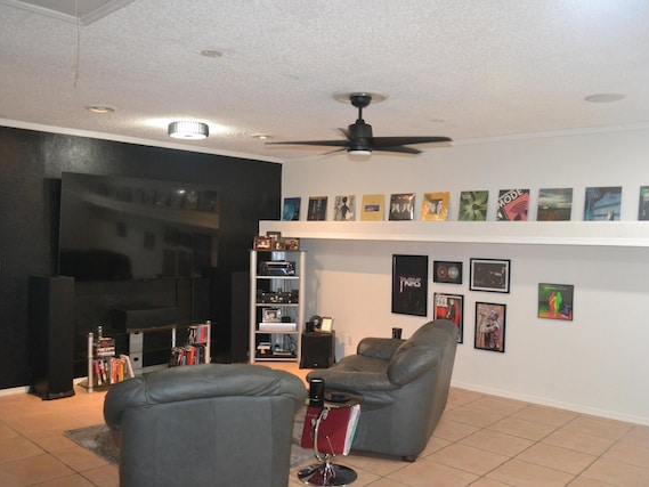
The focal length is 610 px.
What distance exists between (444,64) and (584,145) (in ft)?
8.86

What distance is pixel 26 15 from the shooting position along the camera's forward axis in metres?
2.97

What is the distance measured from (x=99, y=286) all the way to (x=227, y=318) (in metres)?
1.54

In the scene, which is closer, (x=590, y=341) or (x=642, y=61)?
(x=642, y=61)

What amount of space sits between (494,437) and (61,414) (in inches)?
148

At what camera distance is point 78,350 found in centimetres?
644

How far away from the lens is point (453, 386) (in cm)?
665

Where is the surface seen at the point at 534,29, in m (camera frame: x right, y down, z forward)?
(1.02, -1.04, 2.95)

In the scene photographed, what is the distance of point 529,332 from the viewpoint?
6096mm

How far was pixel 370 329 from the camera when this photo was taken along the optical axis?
739 centimetres

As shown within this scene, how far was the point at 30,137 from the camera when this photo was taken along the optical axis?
19.8ft

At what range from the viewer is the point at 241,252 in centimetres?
789

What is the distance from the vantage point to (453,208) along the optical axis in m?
6.62

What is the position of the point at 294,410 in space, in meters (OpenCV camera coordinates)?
(-0.17, 0.93, 3.43)

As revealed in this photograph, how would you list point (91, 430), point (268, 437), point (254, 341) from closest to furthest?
point (268, 437), point (91, 430), point (254, 341)

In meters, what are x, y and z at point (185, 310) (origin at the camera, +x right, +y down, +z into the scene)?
(-1.68, 0.81, 7.38)

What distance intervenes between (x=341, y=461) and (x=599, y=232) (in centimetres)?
298

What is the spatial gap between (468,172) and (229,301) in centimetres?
315

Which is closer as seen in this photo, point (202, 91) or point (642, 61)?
point (642, 61)

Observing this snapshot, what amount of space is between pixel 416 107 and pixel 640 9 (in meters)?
2.30

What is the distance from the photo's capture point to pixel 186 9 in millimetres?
2826

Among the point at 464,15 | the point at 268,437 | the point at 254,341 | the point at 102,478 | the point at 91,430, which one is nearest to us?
the point at 464,15
